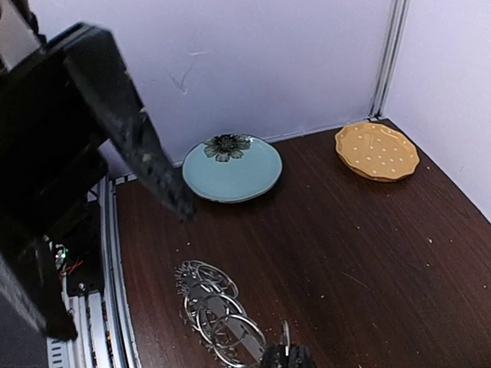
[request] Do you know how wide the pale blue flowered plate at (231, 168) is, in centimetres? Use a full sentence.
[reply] The span of the pale blue flowered plate at (231, 168) from edge to edge is 19.6cm.
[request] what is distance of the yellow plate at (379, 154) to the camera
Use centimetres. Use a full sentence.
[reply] The distance from the camera to the yellow plate at (379, 154) is 66.6cm.
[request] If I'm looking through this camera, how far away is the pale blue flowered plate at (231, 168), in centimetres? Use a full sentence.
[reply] The distance between the lens and the pale blue flowered plate at (231, 168) is 61.3cm.
